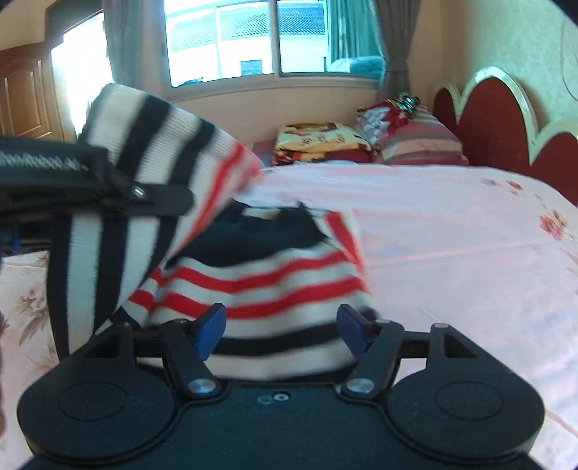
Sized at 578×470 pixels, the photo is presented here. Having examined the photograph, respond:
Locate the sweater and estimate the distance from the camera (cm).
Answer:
[271, 289], 23.0 cm

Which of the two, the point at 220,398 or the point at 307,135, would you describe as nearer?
the point at 220,398

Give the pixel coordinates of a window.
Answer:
(253,40)

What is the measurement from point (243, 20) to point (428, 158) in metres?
1.591

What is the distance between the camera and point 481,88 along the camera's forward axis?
0.945 meters

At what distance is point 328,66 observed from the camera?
1799 mm

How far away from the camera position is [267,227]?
322 mm

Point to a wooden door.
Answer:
[22,101]

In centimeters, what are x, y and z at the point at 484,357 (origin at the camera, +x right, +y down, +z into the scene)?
(6.0, 3.3, 5.9)

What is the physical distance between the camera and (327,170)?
475 mm

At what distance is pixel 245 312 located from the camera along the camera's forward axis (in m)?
0.215

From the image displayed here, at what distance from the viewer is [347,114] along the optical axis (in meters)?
1.639

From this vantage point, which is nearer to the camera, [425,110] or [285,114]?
[425,110]

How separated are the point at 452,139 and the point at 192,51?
1.846 meters

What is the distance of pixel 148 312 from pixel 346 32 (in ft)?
8.014

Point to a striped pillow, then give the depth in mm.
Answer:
[423, 145], 1054 mm

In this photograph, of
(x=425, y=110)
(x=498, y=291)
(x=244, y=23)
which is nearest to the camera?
(x=498, y=291)

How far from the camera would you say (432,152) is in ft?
3.454

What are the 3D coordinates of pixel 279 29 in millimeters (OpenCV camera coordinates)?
(-41, -1473, 1392)

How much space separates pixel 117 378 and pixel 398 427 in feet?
0.218

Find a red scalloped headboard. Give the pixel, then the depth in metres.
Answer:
(499, 119), 0.882 metres

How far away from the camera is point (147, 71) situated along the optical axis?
145.4cm
